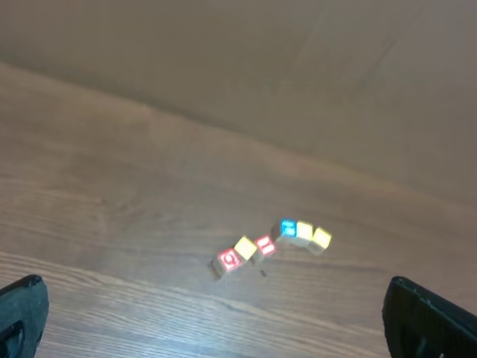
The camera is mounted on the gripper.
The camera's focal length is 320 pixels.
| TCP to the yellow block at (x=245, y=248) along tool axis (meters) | 0.354 |
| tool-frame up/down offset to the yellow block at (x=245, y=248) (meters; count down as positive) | 0.259 |
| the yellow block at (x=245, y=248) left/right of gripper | right |
